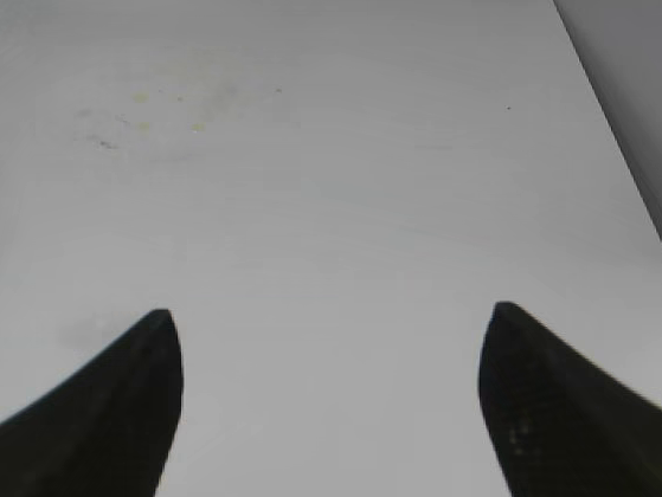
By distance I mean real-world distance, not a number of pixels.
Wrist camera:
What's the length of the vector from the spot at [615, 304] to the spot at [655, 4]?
It's about 10.5 inches.
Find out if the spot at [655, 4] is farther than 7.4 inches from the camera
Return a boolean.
True
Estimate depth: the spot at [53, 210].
Close to 15.3 inches.
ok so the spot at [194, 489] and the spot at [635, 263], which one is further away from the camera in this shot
The spot at [635, 263], I'd say.
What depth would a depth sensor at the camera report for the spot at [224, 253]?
About 14.9 inches from the camera.
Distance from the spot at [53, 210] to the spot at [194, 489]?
It's about 8.2 inches.
